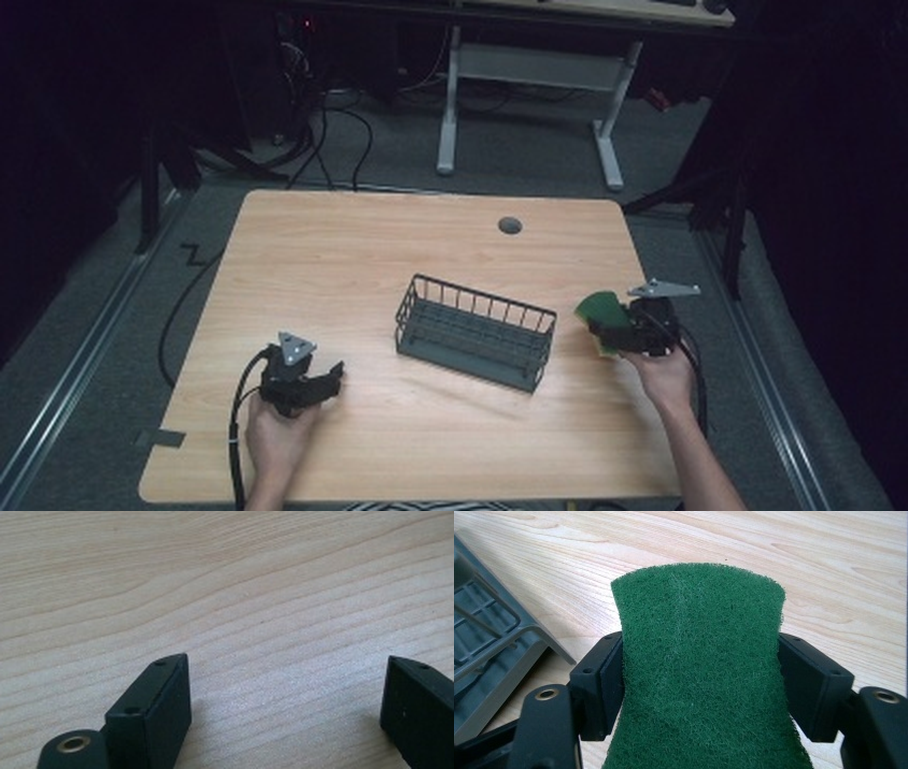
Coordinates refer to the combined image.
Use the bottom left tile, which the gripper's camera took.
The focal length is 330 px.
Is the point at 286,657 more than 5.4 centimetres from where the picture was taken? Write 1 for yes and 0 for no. 1
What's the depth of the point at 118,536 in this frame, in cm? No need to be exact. 16
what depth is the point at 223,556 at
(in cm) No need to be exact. 15
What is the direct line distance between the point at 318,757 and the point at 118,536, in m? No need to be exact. 0.13
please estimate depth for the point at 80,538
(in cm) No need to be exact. 16
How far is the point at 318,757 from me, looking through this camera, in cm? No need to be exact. 10
